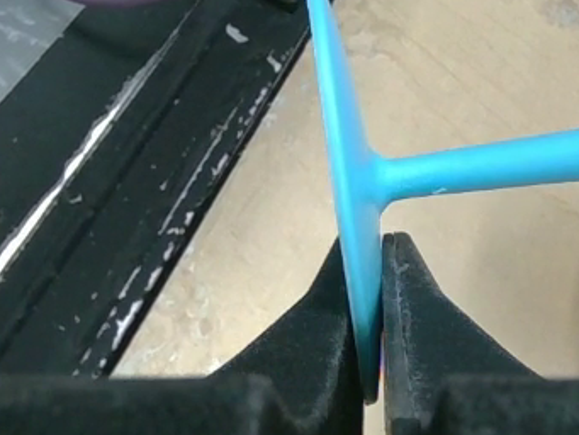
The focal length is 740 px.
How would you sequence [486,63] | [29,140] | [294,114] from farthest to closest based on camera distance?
[486,63]
[294,114]
[29,140]

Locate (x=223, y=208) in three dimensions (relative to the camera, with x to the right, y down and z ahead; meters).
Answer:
(-0.033, -0.005, 0.390)

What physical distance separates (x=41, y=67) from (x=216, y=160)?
3.96 inches

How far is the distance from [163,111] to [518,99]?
0.226m

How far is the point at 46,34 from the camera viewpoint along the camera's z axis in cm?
40.1

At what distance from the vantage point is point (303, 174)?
40.9 centimetres

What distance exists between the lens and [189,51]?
0.419 m

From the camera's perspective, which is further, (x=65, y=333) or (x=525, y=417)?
(x=65, y=333)

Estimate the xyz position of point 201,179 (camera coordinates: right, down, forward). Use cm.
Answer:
(-4.4, -2.0, 39.1)

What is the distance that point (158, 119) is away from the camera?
1.311 feet

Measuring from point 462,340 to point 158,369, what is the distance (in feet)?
0.917

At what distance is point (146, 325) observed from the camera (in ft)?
1.175

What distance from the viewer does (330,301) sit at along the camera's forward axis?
0.344 ft

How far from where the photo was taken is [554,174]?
127mm

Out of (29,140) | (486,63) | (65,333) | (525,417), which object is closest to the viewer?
(525,417)

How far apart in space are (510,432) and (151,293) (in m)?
0.339

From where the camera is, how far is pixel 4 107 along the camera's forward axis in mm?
379

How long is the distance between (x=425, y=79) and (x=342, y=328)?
383mm

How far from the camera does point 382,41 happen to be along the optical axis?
46.1cm

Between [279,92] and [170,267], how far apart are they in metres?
0.123

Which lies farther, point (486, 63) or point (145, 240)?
point (486, 63)

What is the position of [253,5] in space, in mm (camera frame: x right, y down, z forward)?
(-21, -128, 444)
